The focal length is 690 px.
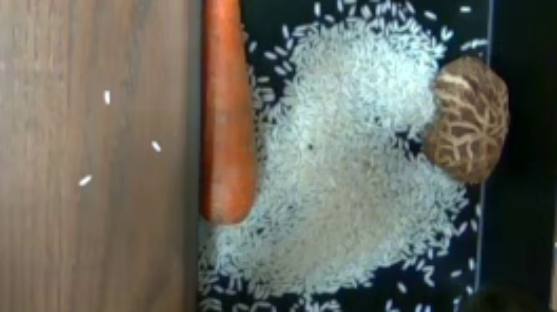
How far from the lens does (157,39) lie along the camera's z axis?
319 mm

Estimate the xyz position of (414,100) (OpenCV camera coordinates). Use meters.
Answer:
(0.068, -0.030, 0.376)

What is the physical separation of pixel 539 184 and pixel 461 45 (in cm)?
8.0

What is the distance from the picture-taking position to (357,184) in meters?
0.371

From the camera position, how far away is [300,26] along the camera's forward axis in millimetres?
343

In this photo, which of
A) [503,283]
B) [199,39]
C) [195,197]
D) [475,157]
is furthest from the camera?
[503,283]

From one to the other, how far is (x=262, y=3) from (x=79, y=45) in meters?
0.091

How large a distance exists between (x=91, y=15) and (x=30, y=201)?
91 millimetres

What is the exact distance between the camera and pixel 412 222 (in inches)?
15.30

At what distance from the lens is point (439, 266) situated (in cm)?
40.1

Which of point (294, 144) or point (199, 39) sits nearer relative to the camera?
point (199, 39)

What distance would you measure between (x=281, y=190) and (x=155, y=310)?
86mm

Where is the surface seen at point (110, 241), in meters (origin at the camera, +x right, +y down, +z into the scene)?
(-0.081, 0.041, 0.327)

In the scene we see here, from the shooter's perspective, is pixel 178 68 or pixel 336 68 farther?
pixel 336 68

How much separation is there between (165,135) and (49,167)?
0.057m

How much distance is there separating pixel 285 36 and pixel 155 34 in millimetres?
65

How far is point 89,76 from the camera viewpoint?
0.308 meters

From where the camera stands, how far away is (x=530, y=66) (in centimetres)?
37.9

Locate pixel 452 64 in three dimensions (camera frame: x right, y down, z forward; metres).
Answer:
(0.086, -0.047, 0.369)

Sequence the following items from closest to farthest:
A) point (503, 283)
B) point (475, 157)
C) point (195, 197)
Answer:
point (195, 197)
point (475, 157)
point (503, 283)

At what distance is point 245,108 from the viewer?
31.8 centimetres

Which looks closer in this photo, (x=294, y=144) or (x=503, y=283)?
(x=294, y=144)

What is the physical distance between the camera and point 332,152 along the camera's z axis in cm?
36.1
